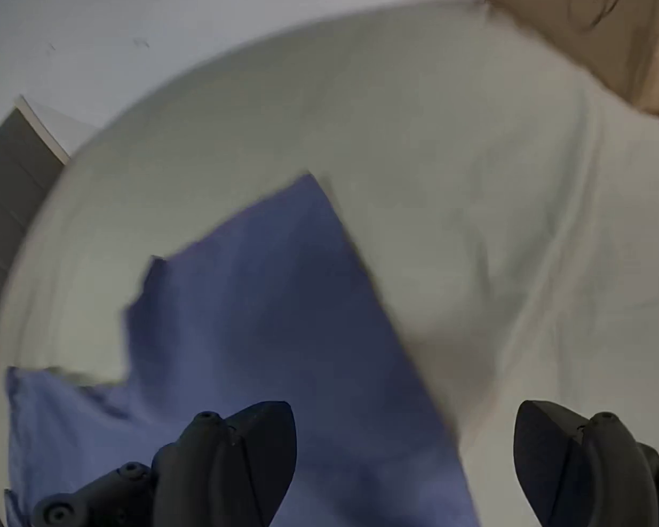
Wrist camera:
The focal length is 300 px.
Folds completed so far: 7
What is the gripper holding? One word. Nothing
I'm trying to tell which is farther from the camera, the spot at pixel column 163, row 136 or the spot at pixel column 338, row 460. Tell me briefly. My answer is the spot at pixel column 163, row 136.
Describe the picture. A piece of blue-purple fabric lies on a pale cloth-covered surface with a rounded edge, with two black gripper fingers at the bottom.
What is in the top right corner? Brown cardboard-like object
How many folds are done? 7 folds
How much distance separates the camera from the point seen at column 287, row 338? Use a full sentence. The point seen at column 287, row 338 sits about 6.7 inches away.
